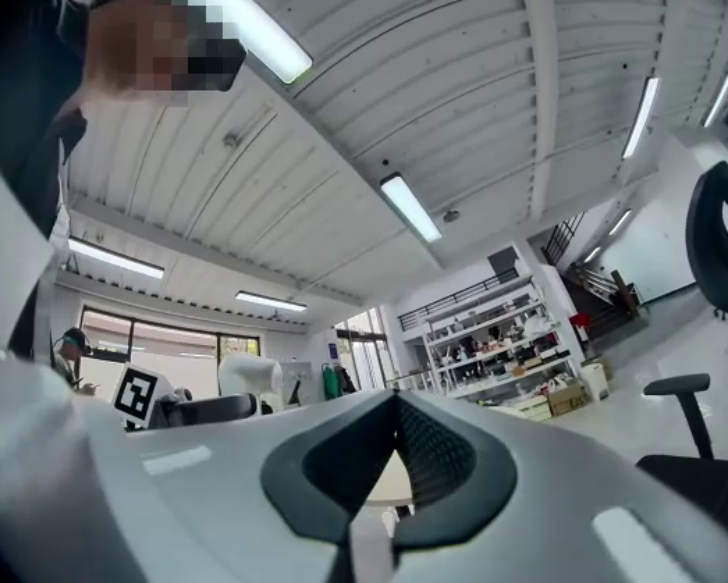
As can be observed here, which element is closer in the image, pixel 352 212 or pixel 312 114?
pixel 312 114

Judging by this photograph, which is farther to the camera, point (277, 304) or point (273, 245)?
point (277, 304)

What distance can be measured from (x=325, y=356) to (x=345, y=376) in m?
0.773

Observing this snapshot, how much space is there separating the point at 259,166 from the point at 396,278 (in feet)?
9.679

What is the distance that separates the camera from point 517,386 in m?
2.419

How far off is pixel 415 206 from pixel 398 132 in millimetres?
670

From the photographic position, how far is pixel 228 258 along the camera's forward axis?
8.042 feet

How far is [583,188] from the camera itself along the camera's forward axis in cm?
205.9

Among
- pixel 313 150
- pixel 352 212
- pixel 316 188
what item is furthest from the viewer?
pixel 352 212

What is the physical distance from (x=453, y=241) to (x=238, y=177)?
2.959 m

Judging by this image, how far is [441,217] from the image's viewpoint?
253.6cm

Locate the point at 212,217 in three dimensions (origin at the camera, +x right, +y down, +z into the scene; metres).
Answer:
(-1.565, -0.725, 1.900)

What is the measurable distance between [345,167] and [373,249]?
4.912 feet

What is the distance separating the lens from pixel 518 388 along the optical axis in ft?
7.806

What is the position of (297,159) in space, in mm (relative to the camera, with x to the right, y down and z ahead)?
(-588, -1085, 1572)

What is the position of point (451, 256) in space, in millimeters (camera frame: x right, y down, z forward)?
(1547, -625, 3468)

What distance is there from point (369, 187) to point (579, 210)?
3.548m

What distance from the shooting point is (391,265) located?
345.1 centimetres

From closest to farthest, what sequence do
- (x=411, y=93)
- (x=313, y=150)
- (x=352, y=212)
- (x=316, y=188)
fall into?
1. (x=411, y=93)
2. (x=313, y=150)
3. (x=316, y=188)
4. (x=352, y=212)

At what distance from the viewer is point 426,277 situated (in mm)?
3744

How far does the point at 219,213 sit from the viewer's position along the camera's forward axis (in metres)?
1.883

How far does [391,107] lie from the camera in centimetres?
127.5

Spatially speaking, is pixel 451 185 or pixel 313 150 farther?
pixel 451 185
